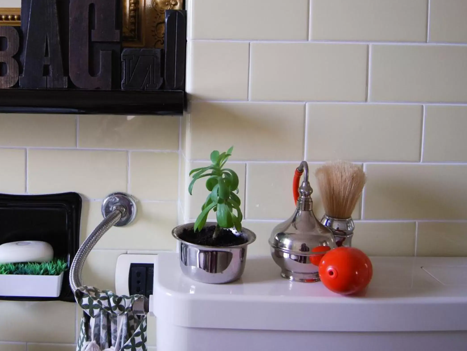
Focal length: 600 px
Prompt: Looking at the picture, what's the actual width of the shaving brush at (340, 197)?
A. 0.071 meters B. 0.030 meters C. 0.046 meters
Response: C

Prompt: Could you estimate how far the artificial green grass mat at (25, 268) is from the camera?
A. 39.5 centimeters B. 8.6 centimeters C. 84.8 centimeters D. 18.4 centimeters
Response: C

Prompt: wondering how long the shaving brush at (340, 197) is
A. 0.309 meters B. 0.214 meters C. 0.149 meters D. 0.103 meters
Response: D

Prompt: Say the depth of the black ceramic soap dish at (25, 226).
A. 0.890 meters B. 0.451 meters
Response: A

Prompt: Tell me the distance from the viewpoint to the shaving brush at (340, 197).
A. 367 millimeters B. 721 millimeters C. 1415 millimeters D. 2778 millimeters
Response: B

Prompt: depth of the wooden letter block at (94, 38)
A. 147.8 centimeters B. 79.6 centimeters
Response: B

